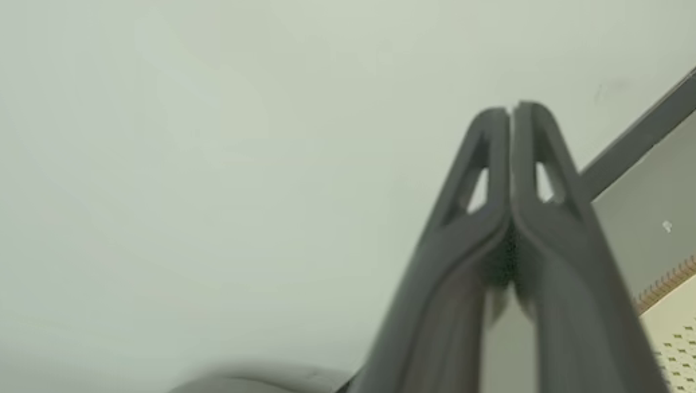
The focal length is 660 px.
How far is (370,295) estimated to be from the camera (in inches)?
41.72

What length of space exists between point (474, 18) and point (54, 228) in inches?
25.28

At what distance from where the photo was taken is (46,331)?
1176 mm

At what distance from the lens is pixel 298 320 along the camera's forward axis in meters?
1.129

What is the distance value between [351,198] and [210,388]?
0.503m

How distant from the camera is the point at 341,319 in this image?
112.3cm

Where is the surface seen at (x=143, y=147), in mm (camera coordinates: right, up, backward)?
(-237, 61, -847)

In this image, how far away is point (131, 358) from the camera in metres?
1.229

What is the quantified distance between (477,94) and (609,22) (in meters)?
0.166

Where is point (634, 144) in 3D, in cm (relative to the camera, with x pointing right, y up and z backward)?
(34.5, 5.8, -75.4)

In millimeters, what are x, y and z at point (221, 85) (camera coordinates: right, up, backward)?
(-135, 123, -761)

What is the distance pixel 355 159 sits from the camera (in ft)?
2.727

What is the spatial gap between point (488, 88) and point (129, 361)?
822 mm

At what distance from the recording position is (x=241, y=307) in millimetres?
1109

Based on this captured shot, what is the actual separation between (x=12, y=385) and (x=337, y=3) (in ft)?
3.141

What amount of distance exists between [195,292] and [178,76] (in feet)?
1.389

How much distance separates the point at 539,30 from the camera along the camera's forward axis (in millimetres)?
649

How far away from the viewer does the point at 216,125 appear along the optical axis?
0.810m
